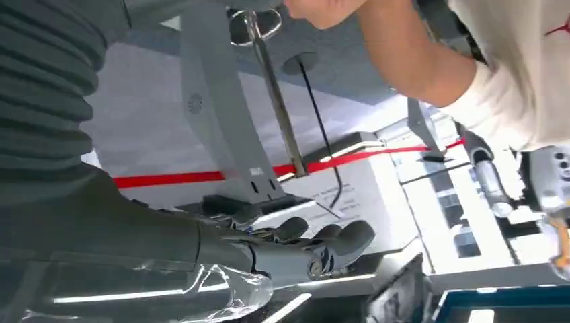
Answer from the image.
depth from camera for the surface at 227,124 -> 1.11 m
How far back from the lens is the surface at 210,65? -> 1.16 m
Please tell me whether the surface at 206,79 or the surface at 344,119 is farther from the camera. -> The surface at 344,119
